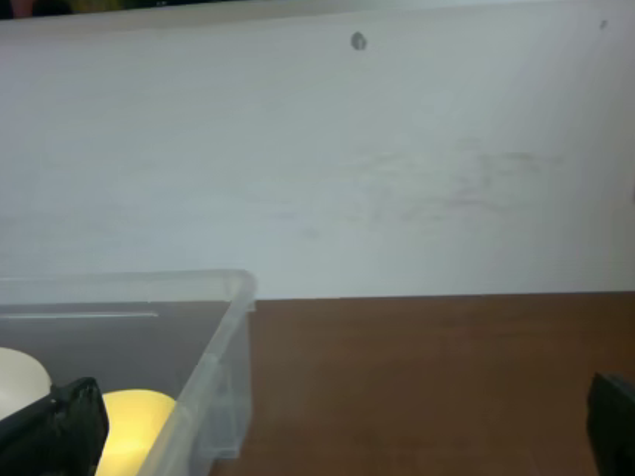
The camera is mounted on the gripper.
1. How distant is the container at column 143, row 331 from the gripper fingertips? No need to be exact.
41cm
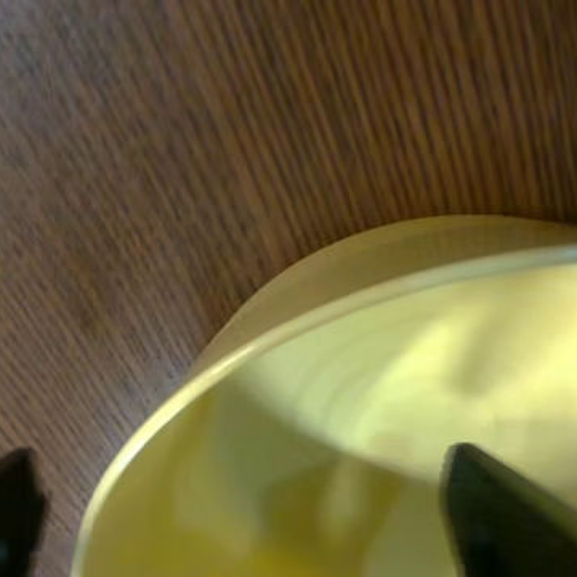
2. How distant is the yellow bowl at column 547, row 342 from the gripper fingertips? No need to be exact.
6cm
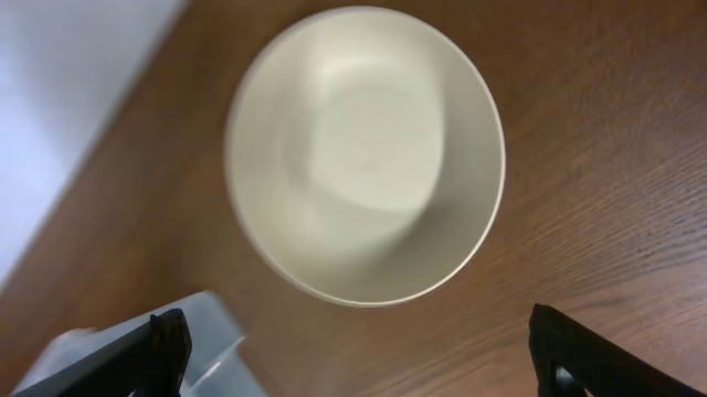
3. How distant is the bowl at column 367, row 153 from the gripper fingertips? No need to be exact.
20cm
